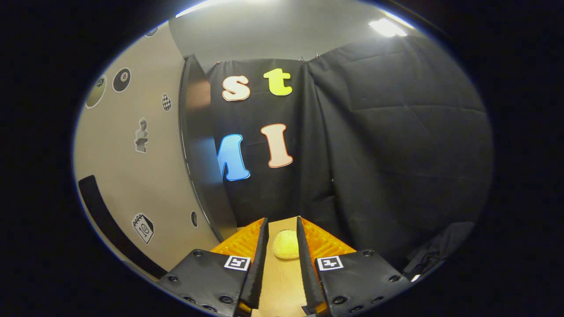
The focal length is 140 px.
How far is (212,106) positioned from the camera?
726 millimetres

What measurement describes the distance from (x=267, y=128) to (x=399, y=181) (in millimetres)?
828

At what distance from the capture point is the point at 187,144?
0.286 metres

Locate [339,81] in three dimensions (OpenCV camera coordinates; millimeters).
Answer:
(349, -559, 681)

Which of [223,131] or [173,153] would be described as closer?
[173,153]

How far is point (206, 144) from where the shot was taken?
453 millimetres

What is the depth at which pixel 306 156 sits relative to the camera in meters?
0.918

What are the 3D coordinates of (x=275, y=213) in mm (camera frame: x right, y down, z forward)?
(-50, 400, 910)

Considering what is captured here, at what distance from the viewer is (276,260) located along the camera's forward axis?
0.465m

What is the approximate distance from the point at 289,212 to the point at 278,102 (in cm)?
86.9

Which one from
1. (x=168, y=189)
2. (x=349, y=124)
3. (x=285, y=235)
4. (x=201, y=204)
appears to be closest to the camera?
(x=168, y=189)

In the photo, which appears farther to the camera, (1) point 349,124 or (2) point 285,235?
(1) point 349,124

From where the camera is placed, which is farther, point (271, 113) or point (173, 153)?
point (271, 113)

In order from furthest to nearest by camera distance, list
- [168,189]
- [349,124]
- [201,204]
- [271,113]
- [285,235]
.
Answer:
[271,113], [349,124], [285,235], [201,204], [168,189]

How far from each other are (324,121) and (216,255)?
3.007 feet

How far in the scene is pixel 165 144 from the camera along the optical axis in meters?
0.206

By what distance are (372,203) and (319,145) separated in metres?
0.519

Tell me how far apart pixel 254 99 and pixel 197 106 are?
1.819 ft

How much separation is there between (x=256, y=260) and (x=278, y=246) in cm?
53.2

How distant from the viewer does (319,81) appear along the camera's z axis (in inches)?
32.19

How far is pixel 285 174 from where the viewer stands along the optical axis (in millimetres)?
912

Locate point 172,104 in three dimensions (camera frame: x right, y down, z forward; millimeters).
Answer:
(-253, -150, 221)

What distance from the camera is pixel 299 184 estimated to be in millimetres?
948
